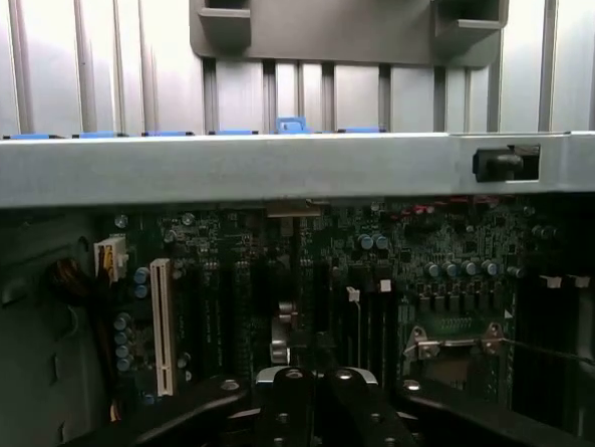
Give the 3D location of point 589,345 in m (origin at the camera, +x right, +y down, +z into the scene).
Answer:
(0.208, 0.086, 0.282)

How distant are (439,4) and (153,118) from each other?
0.662ft

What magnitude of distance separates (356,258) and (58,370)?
0.182 metres

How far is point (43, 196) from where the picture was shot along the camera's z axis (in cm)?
9.7

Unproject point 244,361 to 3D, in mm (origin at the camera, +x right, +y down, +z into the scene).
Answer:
(-35, 92, 262)

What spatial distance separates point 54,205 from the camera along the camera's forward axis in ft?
0.321

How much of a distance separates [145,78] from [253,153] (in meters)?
0.193

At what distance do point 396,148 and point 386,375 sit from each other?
0.690 ft

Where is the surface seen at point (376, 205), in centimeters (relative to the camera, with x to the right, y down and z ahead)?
(5.1, -1.2, 25.8)

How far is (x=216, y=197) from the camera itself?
4.02 inches

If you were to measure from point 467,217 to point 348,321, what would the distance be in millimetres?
106

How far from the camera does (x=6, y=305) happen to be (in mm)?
158

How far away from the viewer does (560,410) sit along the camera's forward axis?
0.949 feet

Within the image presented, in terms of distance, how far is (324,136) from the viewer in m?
0.104

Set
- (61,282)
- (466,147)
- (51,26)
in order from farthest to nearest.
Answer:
(51,26)
(61,282)
(466,147)

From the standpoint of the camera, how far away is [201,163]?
3.95 inches

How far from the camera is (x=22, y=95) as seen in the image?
0.248 m

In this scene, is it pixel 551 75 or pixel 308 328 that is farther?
pixel 551 75

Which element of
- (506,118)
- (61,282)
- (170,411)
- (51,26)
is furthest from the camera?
(506,118)

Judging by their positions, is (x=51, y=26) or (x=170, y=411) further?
(x=51, y=26)

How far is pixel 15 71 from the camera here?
0.246m

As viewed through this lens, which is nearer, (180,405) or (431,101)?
(180,405)

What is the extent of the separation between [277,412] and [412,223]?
198 millimetres
